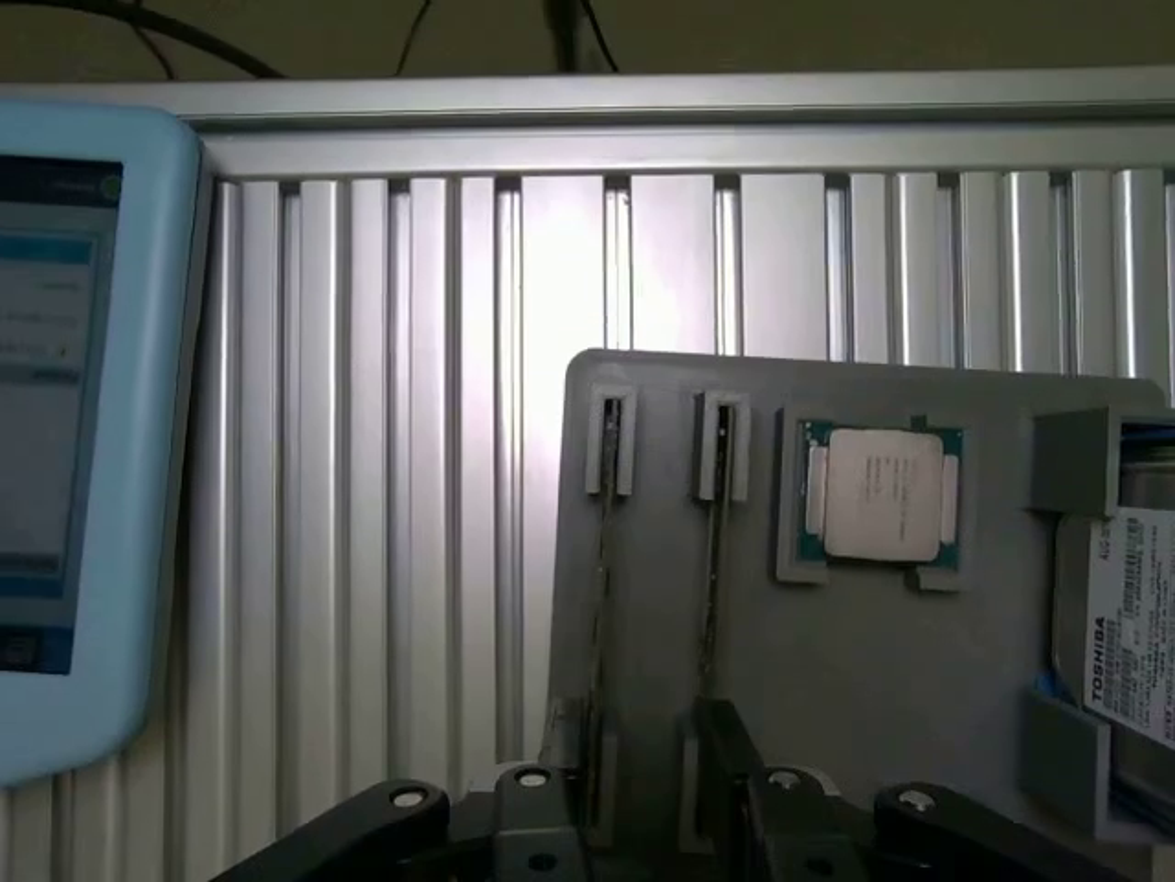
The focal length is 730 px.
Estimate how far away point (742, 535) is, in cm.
24.8
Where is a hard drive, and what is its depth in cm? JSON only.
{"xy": [1120, 625], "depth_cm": 20.6}
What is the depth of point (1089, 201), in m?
0.259
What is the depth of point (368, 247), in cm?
26.5
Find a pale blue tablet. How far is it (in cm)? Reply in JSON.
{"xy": [72, 425], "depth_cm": 23.0}
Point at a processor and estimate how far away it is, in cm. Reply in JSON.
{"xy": [878, 491], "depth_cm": 23.4}
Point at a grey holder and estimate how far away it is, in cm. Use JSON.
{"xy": [882, 701], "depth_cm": 24.5}
